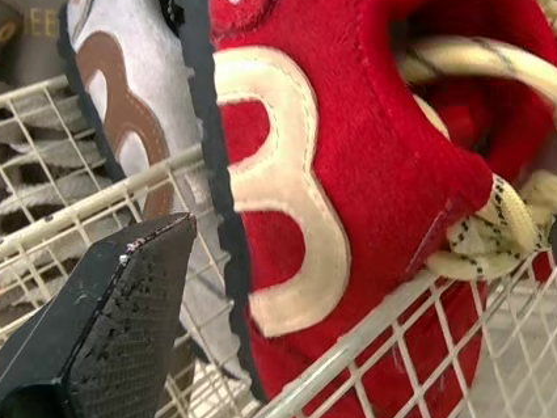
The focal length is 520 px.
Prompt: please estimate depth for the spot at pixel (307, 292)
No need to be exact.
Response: The camera is 0.12m from the spot at pixel (307, 292).

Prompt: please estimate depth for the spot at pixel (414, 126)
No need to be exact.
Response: The camera is 0.09m from the spot at pixel (414, 126).

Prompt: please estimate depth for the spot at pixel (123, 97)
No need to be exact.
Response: The camera is 0.17m from the spot at pixel (123, 97).

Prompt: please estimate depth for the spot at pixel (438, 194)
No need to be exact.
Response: The camera is 0.09m from the spot at pixel (438, 194).

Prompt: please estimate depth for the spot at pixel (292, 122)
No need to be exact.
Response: The camera is 0.11m from the spot at pixel (292, 122).

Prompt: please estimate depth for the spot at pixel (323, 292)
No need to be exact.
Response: The camera is 0.11m from the spot at pixel (323, 292).

